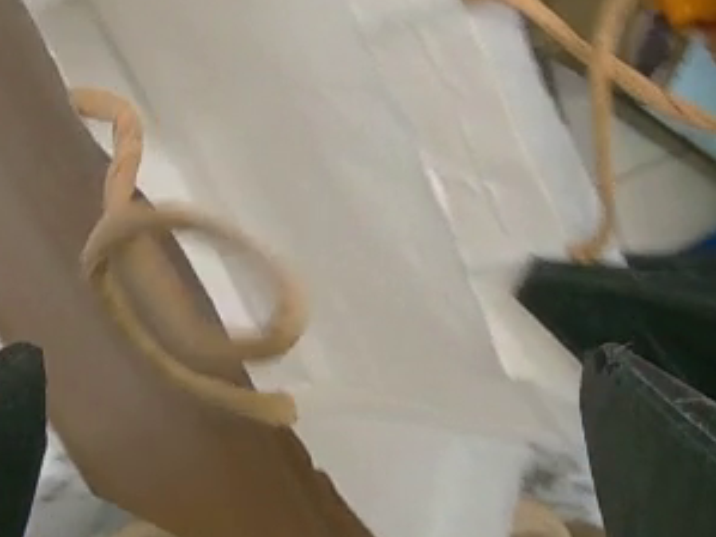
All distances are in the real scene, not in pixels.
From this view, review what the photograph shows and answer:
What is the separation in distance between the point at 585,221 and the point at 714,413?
0.145 m

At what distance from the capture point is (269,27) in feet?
0.779

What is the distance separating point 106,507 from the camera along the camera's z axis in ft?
1.445

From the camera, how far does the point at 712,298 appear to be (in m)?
0.217

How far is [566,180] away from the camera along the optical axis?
250 millimetres

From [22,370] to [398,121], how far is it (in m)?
0.128

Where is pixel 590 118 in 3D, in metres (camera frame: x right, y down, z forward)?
(0.141, -0.091, 0.567)

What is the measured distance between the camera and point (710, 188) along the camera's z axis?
619 millimetres

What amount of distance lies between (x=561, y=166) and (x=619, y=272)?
0.032 metres

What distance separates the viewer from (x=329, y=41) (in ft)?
0.773

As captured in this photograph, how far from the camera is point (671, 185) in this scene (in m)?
0.601

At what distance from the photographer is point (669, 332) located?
0.755 feet

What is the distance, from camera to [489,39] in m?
0.230

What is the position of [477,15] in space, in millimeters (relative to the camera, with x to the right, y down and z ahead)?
(29, -62, 228)

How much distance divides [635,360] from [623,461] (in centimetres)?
1.5

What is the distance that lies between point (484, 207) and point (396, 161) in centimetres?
2.8

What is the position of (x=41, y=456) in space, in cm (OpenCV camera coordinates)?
(-5.0, 3.0, 14.9)
